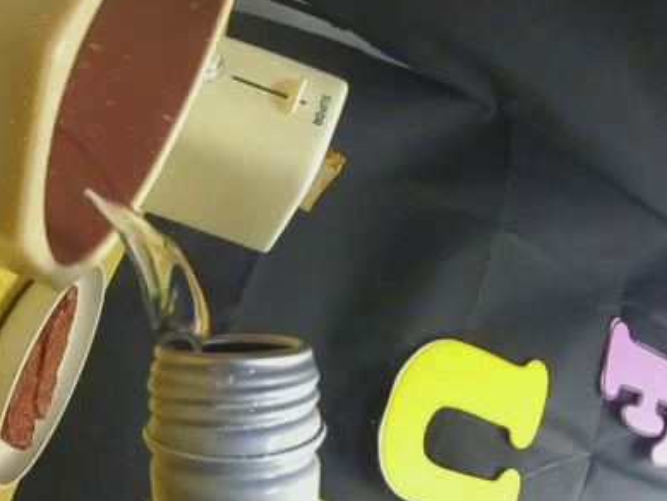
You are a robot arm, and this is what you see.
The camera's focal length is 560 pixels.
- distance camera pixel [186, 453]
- 8 centimeters
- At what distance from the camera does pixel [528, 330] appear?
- 93 centimeters
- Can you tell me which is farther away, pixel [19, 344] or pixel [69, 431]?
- pixel [69, 431]
